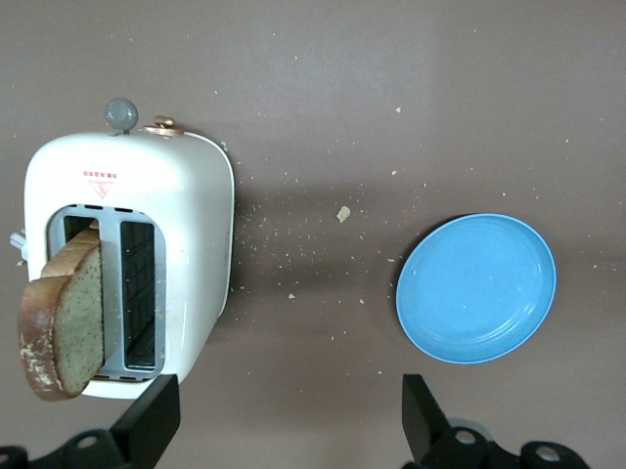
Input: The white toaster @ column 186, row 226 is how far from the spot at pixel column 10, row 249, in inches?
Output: About 12.3 in
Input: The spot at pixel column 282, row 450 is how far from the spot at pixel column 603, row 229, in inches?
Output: About 20.5 in
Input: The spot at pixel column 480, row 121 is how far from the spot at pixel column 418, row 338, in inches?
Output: About 10.7 in
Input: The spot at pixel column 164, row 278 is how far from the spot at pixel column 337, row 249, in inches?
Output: About 8.8 in
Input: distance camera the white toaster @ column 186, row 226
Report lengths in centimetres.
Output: About 28.7 cm
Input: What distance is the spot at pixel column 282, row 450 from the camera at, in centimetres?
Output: About 54.2 cm
